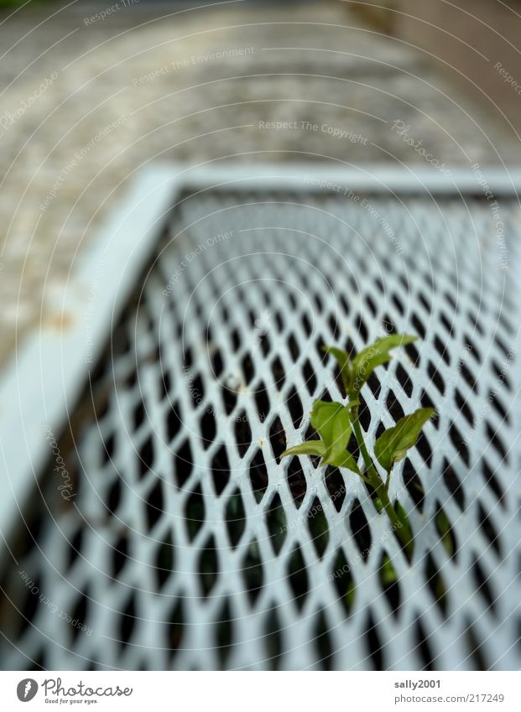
Question: Let's figure out how wide the small sprout is. Measure in cm.
Answer: 3.9 centimetres

Question: How far is the small sprout at (349, 423) located from the dark gap in mesh at (298, 577)? Measure in cm.
Answer: 4.1 centimetres

